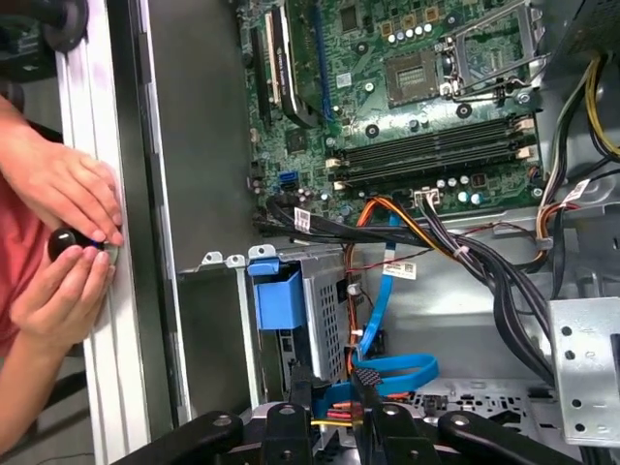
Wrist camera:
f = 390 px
i need the depth for the surface at [288, 279]
1: 223 millimeters
2: 335 millimeters
1
How far is the surface at [343, 234] from where the picture was taken?
1: 146 millimeters
2: 281 millimeters
2
Distance of the surface at [607, 234] from the lens?
1: 384 millimeters
2: 182 millimeters
2
Which is the more faraway one, the surface at [188, 386] or the surface at [407, 116]?
1: the surface at [407, 116]
2: the surface at [188, 386]
1
Using depth, how far is the surface at [407, 116] from the surface at [265, 217]?
1: 156 millimeters
2: 329 millimeters
1
How far away from the viewer does the surface at [259, 224] sit?
1: 333 millimeters
2: 508 millimeters
3: 218 millimeters
4: 143 millimeters
1
